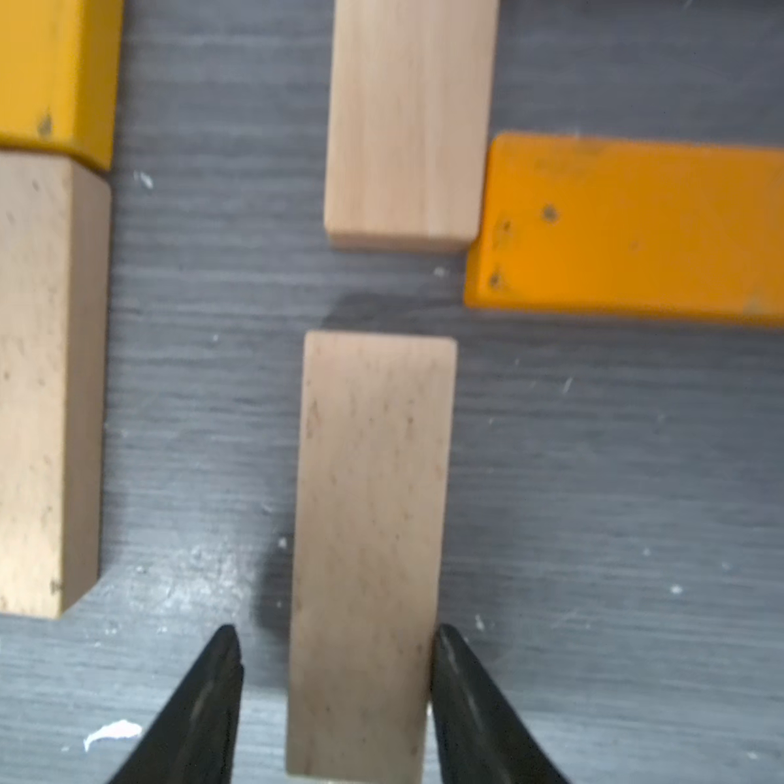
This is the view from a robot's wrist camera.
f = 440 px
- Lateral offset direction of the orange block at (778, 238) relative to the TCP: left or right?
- right
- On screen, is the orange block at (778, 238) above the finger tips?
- yes
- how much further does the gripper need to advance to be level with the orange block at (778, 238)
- ~0.021 metres
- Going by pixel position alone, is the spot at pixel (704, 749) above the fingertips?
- no
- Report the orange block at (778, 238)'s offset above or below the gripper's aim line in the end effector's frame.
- up 0.076 metres
